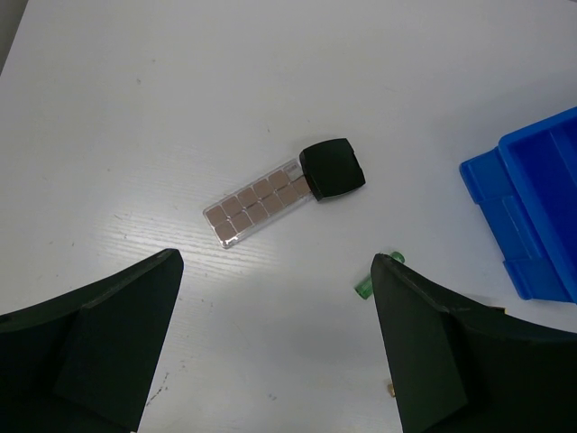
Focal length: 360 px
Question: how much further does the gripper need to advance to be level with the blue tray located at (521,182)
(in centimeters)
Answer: 18.6

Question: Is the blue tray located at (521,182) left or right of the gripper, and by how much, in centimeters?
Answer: right: 25.1

